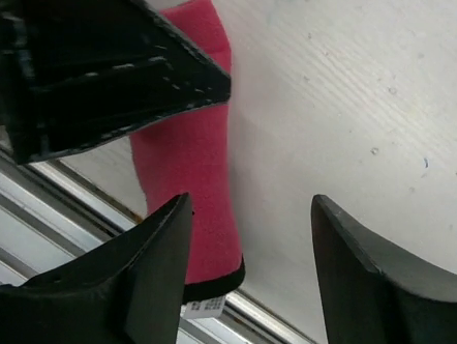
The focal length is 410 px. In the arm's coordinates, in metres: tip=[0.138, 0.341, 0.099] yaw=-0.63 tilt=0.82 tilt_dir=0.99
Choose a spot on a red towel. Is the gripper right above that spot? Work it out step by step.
Red towel: at (180, 153)
Where the gripper would land: (260, 177)
Error right in the picture ≈ -0.037 m
Error up in the picture ≈ 0.016 m
Picture right, in the arm's axes = (cos(yaw), sin(yaw)) = (cos(-0.63), sin(-0.63)) = (0.808, -0.589)
Picture up, in the arm's axes = (-sin(yaw), cos(yaw)) = (0.589, 0.808)
Move = error right × picture right + error up × picture up = -0.037 × (0.808, -0.589) + 0.016 × (0.589, 0.808) = (-0.020, 0.035) m
Target = tip + move = (0.138, 0.341) + (-0.020, 0.035) = (0.118, 0.376) m
Distance to move = √((-0.020)² + 0.035²) = 0.040 m
Lined up (within 0.02 m)? 0.040 ≥ 0.02, so no
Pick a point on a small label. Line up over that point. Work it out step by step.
Small label: at (210, 309)
Where the gripper would land: (260, 177)
Error right in the picture ≈ -0.023 m
Error up in the picture ≈ -0.060 m
Picture right, in the arm's axes = (cos(yaw), sin(yaw)) = (cos(-0.63), sin(-0.63)) = (0.808, -0.589)
Picture up, in the arm's axes = (-sin(yaw), cos(yaw)) = (0.589, 0.808)
Move = error right × picture right + error up × picture up = -0.023 × (0.808, -0.589) + (-0.060) × (0.589, 0.808) = (-0.054, -0.035) m
Target = tip + move = (0.138, 0.341) + (-0.054, -0.035) = (0.084, 0.306) m
Distance to move = √((-0.054)² + (-0.035)²) = 0.064 m
Already lined up (within 0.02 m)? 0.064 ≥ 0.02, so no
